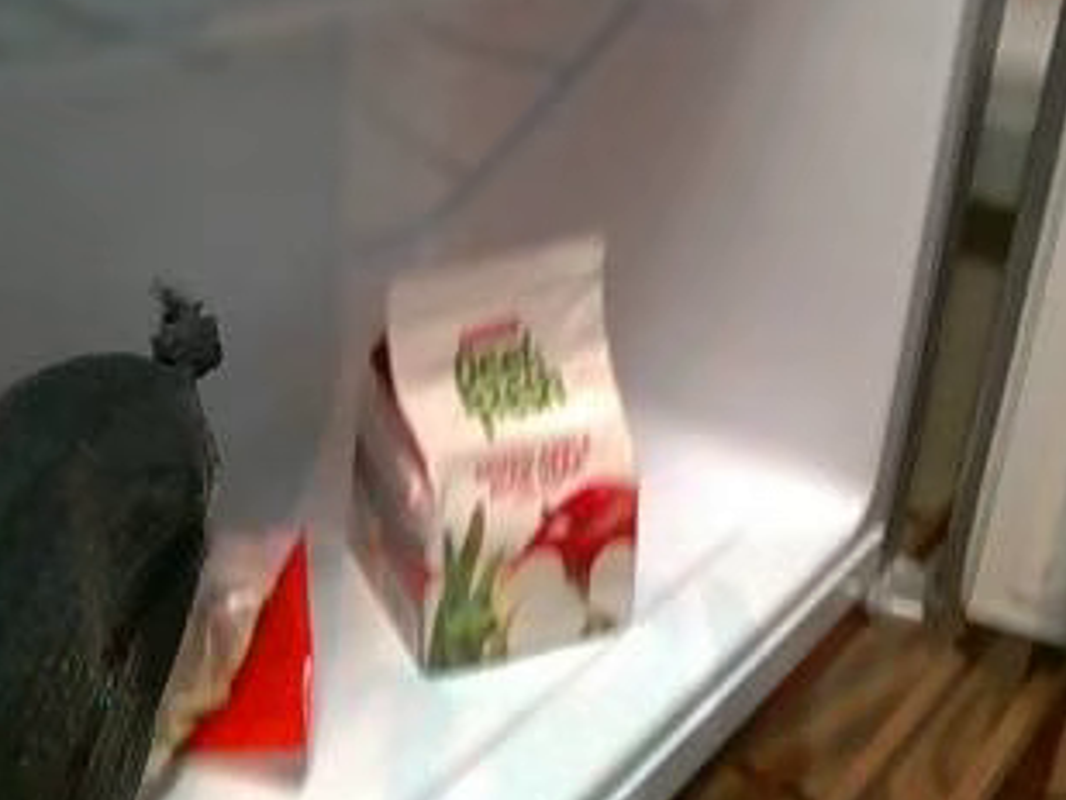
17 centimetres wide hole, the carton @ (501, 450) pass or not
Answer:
yes
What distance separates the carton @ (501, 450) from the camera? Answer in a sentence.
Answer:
I'd estimate 38.6 centimetres.
